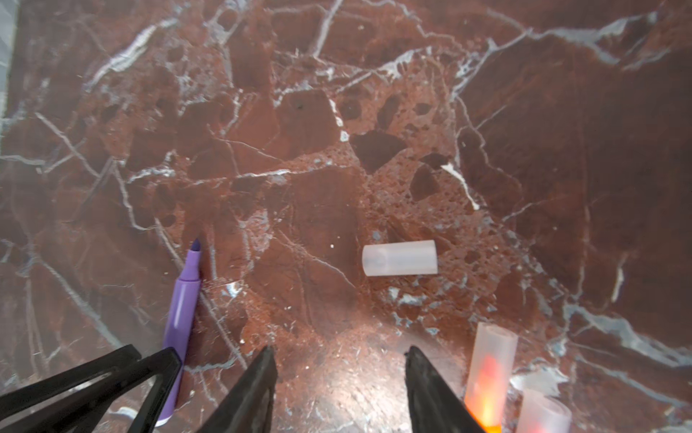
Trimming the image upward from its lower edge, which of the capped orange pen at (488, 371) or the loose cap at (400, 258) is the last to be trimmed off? the loose cap
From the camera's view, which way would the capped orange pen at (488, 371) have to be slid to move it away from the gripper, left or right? right
